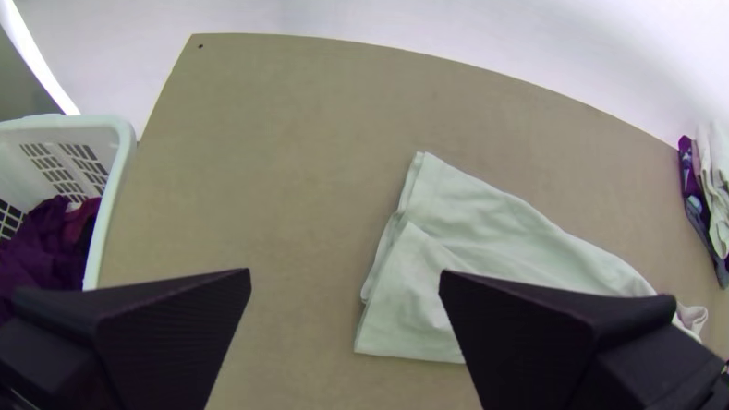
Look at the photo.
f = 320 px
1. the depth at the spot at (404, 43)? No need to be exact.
0.41m.
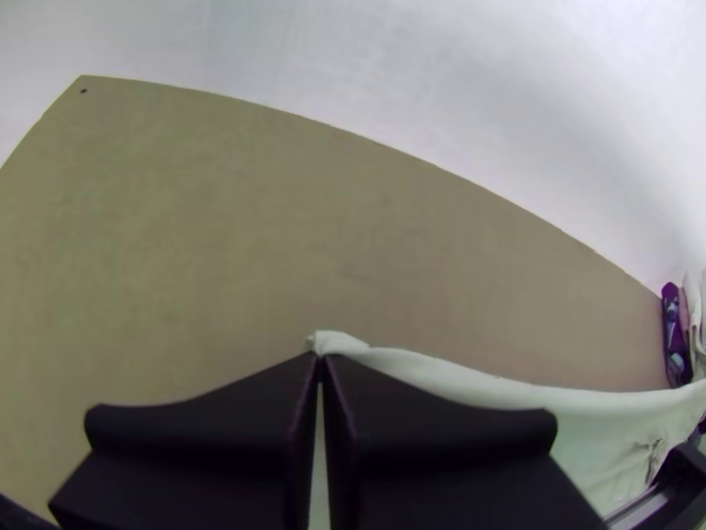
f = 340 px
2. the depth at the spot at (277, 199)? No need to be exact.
0.22m.
